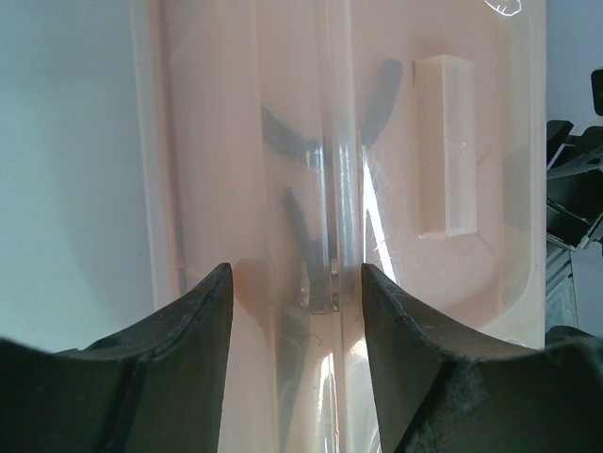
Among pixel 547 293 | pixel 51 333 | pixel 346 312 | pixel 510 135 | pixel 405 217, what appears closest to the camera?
pixel 346 312

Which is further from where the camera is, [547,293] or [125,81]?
[547,293]

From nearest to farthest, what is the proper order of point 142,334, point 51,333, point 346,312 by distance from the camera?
point 142,334 < point 346,312 < point 51,333

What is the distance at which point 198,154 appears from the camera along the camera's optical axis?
7.84 inches

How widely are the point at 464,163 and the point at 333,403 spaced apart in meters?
0.141

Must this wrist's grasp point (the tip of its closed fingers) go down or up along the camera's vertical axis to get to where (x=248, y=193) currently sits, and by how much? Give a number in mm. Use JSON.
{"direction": "up", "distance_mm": 34}

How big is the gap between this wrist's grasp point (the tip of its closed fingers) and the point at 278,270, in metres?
0.017

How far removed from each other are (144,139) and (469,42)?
23.9 cm

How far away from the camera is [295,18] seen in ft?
0.525

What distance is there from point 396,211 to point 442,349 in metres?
0.126

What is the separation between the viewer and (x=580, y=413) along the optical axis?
0.117 feet

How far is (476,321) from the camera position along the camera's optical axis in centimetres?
23.4

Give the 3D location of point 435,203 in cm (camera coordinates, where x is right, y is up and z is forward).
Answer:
(7.0, 1.3, 19.5)

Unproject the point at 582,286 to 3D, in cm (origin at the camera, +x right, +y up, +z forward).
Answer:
(55.7, -11.8, 72.5)

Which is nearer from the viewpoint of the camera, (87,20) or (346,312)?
(346,312)

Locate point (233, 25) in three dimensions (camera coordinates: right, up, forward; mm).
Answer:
(-34, 97, 175)

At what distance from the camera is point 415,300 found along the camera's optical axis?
10.3cm

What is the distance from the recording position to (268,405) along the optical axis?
17.0 cm

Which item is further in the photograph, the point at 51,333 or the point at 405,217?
the point at 51,333

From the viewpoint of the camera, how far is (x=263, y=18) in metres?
0.165

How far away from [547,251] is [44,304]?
76.0 centimetres

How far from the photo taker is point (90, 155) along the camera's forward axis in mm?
271

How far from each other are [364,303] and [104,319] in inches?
9.15

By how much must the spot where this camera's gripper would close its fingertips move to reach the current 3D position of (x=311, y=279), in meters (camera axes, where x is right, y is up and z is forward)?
(0.005, -0.004, 0.008)

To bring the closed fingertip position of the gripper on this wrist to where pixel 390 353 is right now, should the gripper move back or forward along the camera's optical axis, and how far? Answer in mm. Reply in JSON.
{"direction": "back", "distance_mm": 52}

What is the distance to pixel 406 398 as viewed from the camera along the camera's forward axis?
83 millimetres

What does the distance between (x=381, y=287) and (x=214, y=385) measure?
2.27 inches
